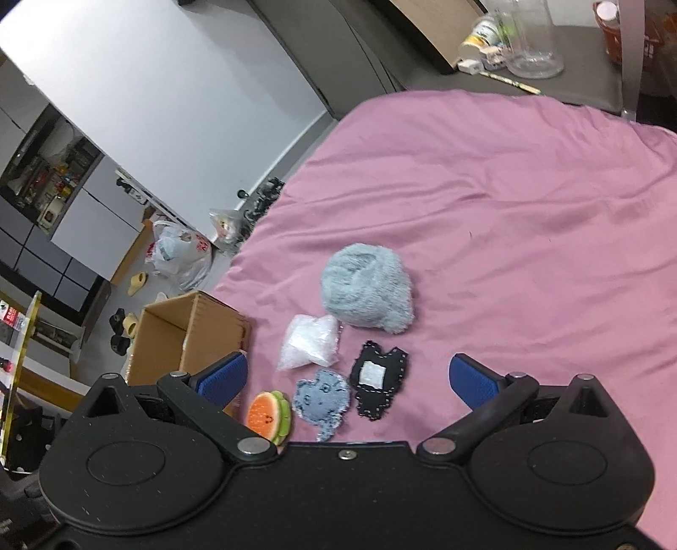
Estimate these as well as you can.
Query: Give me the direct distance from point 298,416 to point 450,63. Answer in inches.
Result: 26.6 inches
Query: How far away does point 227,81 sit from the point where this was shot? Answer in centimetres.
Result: 110.5 centimetres
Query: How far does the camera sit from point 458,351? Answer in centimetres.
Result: 25.0 centimetres
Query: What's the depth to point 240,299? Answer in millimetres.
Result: 440 millimetres
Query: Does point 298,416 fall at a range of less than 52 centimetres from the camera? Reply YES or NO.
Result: YES
